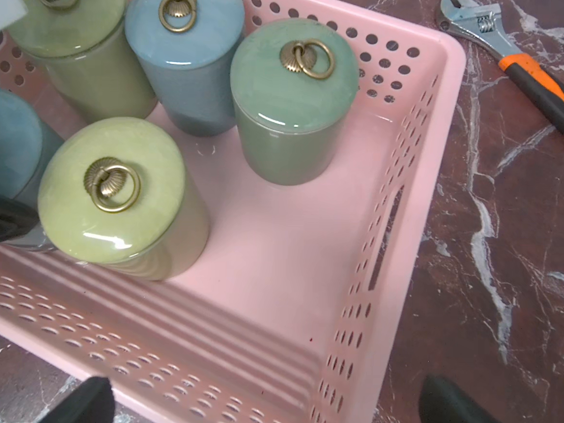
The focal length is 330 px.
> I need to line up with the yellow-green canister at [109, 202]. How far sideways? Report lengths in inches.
3.1 in left
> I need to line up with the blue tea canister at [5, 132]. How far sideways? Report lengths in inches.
5.7 in left
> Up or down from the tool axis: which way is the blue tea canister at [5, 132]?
up
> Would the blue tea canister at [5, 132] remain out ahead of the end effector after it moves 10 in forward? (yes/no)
no
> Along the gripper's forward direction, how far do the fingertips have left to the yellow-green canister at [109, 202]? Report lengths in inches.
3.3 in
